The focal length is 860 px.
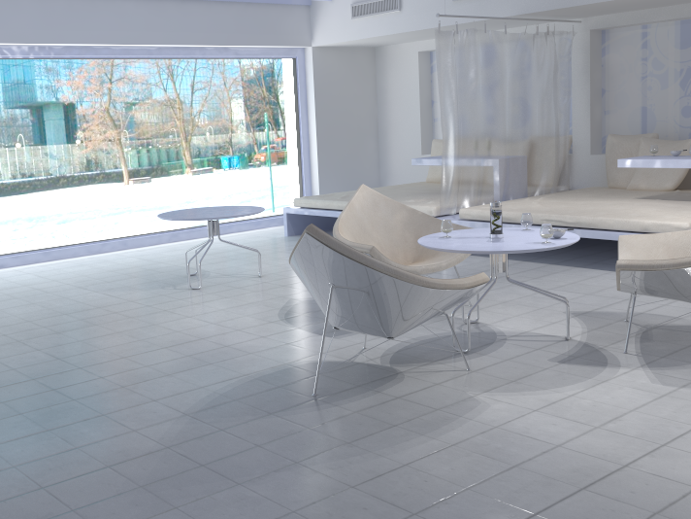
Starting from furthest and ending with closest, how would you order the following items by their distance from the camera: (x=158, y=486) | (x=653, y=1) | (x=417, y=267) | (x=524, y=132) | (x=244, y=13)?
1. (x=244, y=13)
2. (x=524, y=132)
3. (x=653, y=1)
4. (x=417, y=267)
5. (x=158, y=486)

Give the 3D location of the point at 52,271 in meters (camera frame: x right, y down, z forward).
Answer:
(-2.56, 0.11, 7.40)

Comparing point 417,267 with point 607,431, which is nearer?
point 607,431

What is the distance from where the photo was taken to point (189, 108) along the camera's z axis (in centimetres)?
1076

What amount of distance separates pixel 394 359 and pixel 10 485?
198cm

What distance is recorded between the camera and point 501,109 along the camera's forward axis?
7.60 metres

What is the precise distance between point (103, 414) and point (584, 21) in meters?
6.42

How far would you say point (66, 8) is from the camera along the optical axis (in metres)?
7.74

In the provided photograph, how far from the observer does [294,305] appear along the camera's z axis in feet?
18.5

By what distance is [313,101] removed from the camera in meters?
9.84

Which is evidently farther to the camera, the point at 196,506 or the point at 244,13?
the point at 244,13

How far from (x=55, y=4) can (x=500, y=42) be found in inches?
158

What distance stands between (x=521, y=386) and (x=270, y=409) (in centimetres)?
111

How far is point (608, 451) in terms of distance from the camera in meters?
3.09

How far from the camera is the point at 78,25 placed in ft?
25.7

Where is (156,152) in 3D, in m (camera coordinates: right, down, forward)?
(-2.33, -1.33, 10.50)

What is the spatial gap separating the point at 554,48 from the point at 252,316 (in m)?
4.32

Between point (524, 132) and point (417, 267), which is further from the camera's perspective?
point (524, 132)

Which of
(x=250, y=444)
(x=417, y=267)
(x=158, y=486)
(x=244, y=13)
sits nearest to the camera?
(x=158, y=486)

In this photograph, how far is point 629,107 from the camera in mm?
8325

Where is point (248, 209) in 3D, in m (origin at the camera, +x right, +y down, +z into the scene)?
(-0.75, -0.39, 6.61)

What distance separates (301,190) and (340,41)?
1780 mm

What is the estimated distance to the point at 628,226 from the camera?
6066 millimetres
